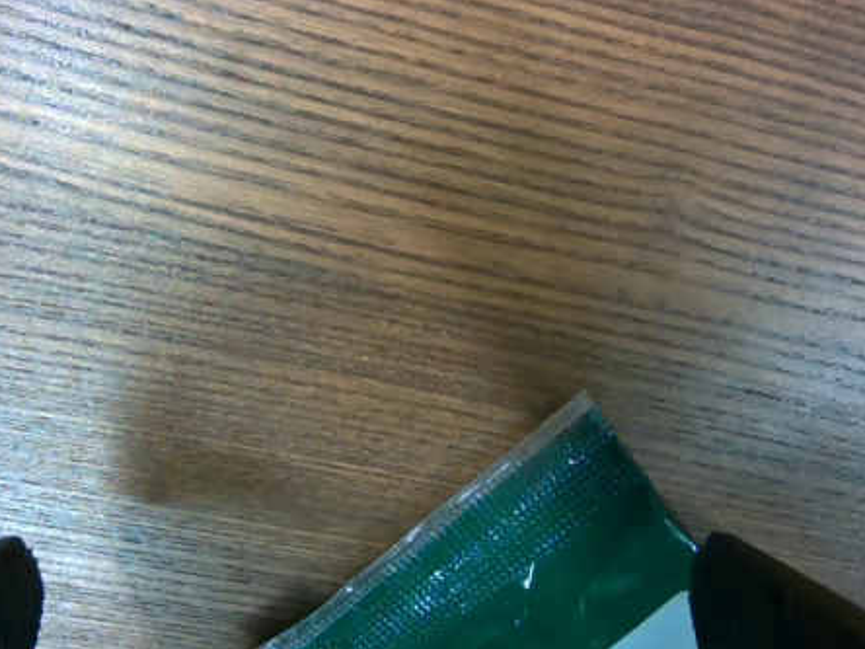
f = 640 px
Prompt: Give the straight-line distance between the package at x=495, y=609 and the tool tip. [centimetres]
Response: Measured from the fingertips, the package at x=495, y=609 is 3.9 cm away.

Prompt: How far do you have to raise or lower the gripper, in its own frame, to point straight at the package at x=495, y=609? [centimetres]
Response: The up/down offset of the package at x=495, y=609 from the tool axis, in the tool frame, is 2.5 cm down.

